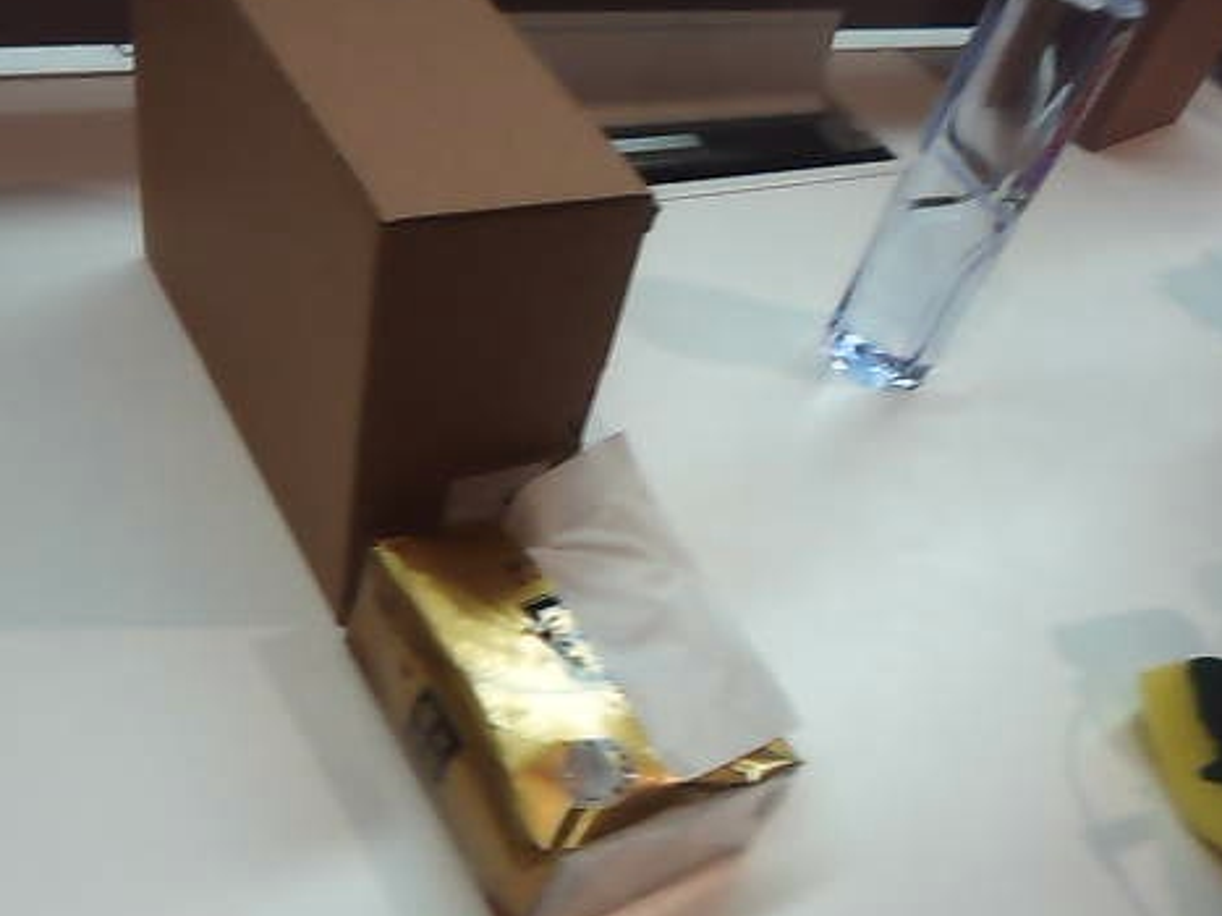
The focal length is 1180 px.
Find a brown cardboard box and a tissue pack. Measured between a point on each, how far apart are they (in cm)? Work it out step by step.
Brown cardboard box: at (393, 229), depth ≈ 32.1 cm
Tissue pack: at (558, 794), depth ≈ 35.5 cm
Gap in the image plane ≈ 16.4 cm
Depth gap = 35.5 - 32.1 = 3.4 cm
Straight-line distance = sqrt(gap in the image plane^2 + depth gap^2) = sqrt(16.4^2 + 3.4^2) = 16.7 cm
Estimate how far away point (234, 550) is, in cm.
45.6
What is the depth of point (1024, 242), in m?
0.804
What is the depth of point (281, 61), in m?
0.356
